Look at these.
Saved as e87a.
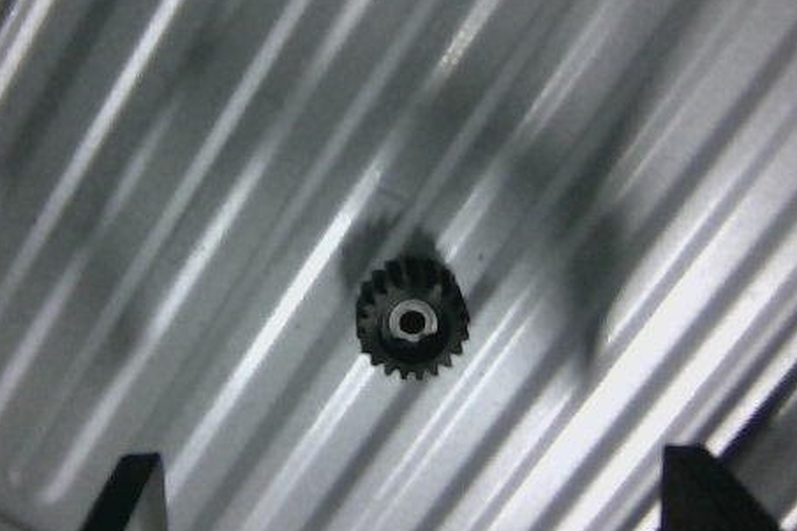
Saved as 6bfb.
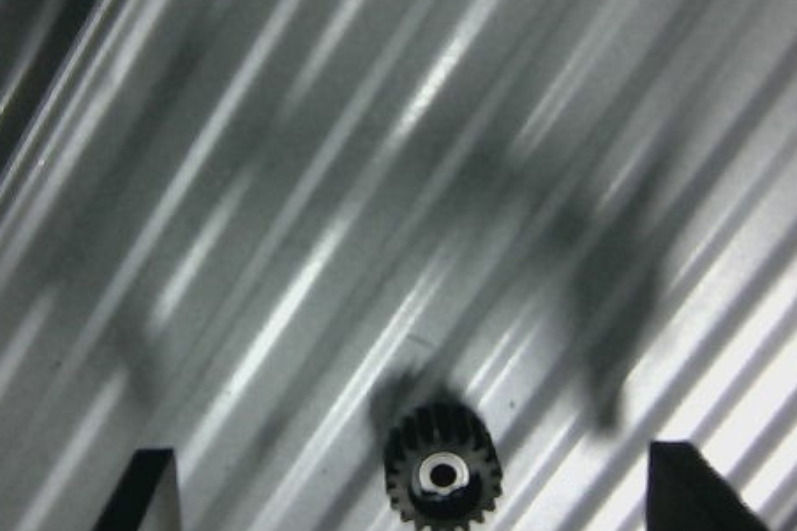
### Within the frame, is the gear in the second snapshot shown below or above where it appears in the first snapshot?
below

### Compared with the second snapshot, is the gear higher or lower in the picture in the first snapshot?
higher

